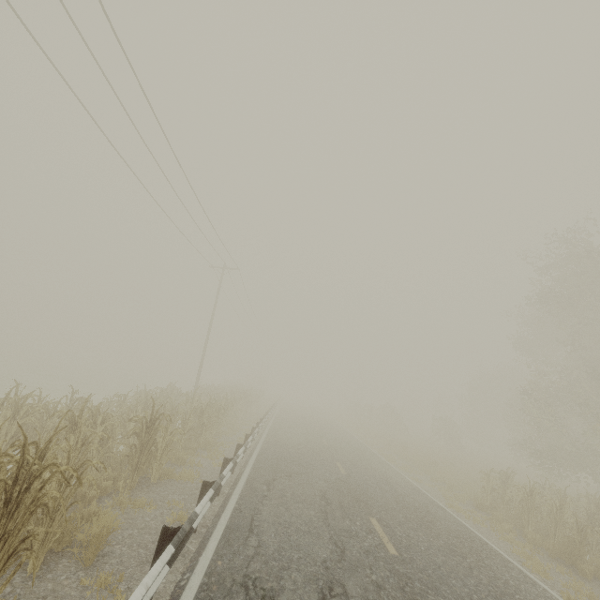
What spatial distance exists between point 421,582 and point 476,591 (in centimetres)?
117

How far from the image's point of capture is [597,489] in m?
23.3

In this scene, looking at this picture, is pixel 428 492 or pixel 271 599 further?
pixel 428 492

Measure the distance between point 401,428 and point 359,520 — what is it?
33.7m

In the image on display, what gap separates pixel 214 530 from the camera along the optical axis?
587 cm

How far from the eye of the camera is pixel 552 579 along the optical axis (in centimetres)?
739

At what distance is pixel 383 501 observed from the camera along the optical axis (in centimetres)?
966

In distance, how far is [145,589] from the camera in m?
2.93

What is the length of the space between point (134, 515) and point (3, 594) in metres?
2.53

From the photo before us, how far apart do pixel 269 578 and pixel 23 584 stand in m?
3.25

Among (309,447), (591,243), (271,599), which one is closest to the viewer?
(271,599)

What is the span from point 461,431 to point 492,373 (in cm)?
960

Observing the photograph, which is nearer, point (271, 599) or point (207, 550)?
point (271, 599)

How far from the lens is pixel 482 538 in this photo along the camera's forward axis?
871cm

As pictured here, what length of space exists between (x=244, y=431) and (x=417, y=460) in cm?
1098

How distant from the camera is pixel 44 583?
12.9 feet

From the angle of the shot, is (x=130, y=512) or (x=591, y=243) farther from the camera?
(x=591, y=243)

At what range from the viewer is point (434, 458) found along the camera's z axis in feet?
75.1

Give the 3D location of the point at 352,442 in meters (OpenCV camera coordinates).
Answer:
(3.83, 10.28, 21.70)

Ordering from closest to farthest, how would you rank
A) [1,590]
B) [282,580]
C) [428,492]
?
[1,590], [282,580], [428,492]

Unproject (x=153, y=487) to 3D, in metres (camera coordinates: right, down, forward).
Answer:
(-3.66, 4.67, 7.48)

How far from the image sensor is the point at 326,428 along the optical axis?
25453mm

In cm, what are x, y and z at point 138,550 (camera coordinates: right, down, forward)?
(-269, 417, 498)
